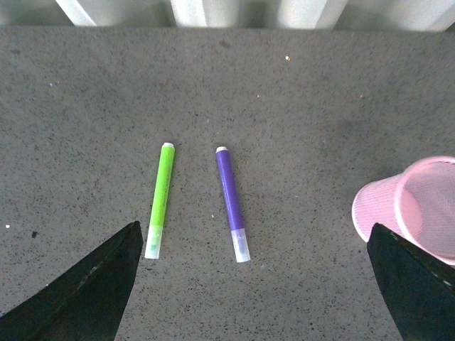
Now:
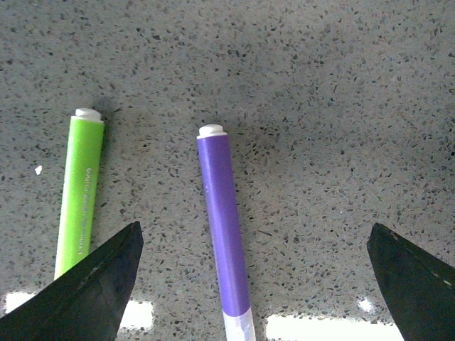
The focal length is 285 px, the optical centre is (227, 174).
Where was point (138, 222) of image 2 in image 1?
on the gripper
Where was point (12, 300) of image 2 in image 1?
hidden
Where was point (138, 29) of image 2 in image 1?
[189, 112]
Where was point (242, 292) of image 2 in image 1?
[239, 220]
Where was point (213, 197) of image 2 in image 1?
[224, 176]
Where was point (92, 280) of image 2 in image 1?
on the gripper
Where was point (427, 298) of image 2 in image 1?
on the gripper
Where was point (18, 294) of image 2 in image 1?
hidden
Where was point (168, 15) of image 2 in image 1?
[201, 106]
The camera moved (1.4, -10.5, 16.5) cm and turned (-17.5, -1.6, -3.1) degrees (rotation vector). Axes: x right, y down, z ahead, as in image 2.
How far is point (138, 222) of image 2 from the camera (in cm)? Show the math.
Same point in image 1: it moves with the camera, so can't triangulate
Depth by eye ≈ 9.8 cm
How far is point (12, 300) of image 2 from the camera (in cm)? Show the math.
Same point in image 1: hidden, so can't triangulate
Depth by eye ≈ 15.5 cm
